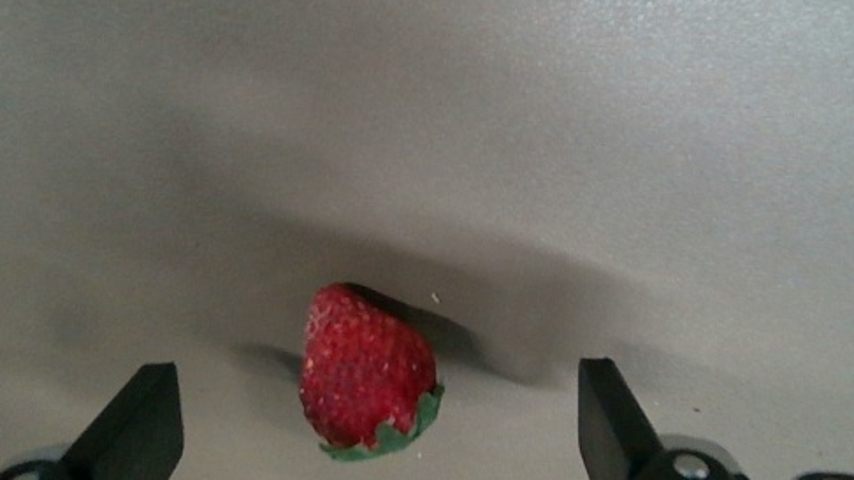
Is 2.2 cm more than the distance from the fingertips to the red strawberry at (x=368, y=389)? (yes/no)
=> No
